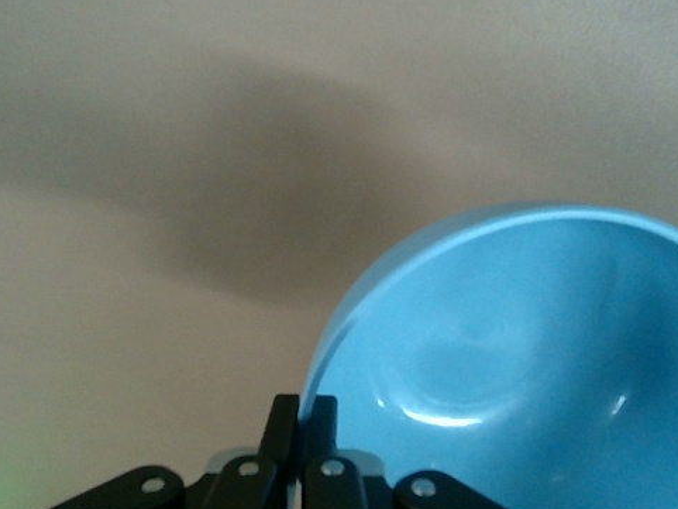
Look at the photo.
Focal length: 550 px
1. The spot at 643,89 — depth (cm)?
27.9 centimetres.
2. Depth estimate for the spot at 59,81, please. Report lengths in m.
0.282 metres.
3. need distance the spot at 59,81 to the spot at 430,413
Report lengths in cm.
24.7 centimetres.
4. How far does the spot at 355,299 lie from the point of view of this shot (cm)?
14.1 centimetres.
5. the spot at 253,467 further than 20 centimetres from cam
No.
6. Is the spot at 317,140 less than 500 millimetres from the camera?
Yes.
